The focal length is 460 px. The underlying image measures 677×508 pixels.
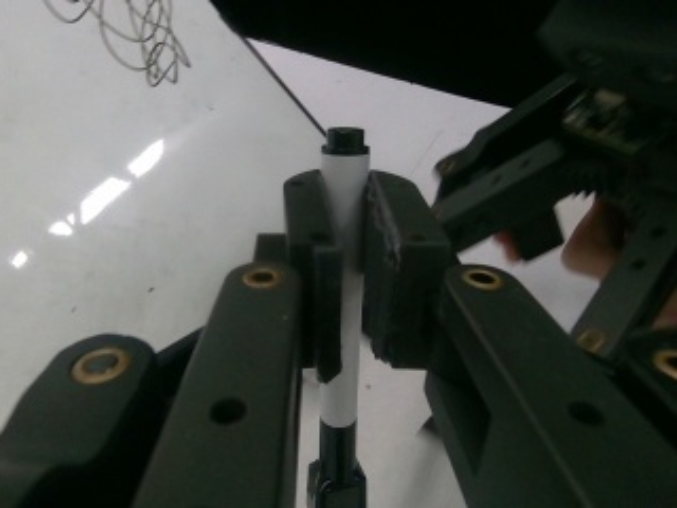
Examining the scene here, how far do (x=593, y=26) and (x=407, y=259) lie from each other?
96 millimetres

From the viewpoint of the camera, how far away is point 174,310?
20.0 cm

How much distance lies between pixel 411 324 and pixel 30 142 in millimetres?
176

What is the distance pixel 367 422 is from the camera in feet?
0.778

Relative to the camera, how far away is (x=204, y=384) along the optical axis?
5.8 cm

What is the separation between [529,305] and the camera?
7.5 centimetres

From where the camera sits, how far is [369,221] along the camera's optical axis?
0.363 ft

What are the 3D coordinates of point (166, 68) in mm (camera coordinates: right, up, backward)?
(-86, 93, -225)

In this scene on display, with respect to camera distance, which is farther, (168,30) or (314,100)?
(314,100)

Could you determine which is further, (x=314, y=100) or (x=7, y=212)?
(x=314, y=100)

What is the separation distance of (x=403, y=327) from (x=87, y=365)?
0.184 ft

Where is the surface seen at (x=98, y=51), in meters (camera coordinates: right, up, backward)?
(-0.112, 0.094, -0.206)

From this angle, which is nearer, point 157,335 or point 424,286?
point 424,286

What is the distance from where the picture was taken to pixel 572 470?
48 mm

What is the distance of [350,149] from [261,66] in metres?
0.177

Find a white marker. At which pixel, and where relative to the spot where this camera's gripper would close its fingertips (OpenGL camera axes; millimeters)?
(348, 202), offset (3, 8, -6)

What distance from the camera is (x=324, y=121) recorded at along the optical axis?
0.402m

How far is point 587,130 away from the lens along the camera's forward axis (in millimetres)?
163
